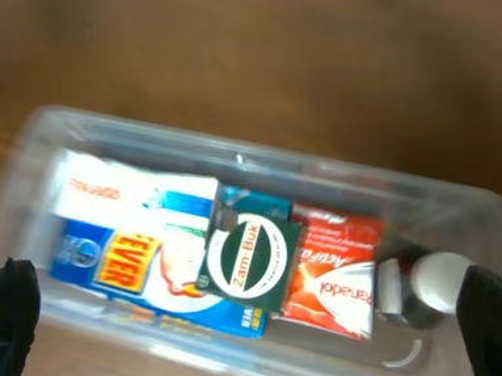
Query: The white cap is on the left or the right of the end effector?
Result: right
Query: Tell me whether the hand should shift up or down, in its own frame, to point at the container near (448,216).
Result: down
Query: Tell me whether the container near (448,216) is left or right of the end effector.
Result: right
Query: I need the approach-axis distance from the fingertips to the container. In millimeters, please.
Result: approximately 173 millimeters
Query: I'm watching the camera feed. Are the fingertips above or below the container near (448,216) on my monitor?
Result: below
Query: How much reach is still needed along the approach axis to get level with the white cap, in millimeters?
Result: approximately 108 millimeters
